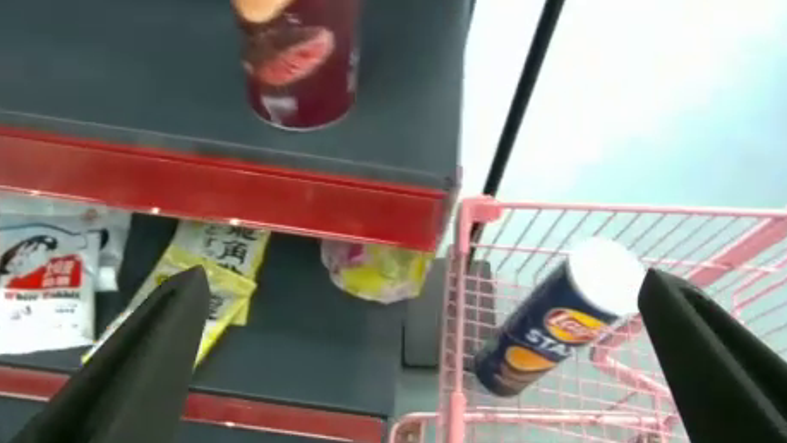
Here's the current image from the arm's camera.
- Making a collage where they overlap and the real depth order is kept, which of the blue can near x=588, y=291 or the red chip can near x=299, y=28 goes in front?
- The red chip can.
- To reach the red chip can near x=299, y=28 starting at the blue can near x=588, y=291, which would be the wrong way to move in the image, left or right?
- Right.
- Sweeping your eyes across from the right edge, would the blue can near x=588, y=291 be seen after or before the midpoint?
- Before.
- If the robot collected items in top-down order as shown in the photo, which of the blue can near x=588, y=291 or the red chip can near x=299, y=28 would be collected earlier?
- The red chip can.
